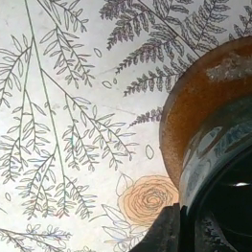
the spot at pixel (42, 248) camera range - 26 cm
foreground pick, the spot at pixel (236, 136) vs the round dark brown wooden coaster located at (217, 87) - The spot at pixel (236, 136)
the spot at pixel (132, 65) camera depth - 21 cm
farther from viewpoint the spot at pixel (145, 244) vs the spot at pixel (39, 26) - The spot at pixel (39, 26)
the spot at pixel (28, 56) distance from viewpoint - 21 cm
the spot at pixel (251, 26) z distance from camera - 20 cm
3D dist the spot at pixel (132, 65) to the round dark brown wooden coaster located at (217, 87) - 4 cm
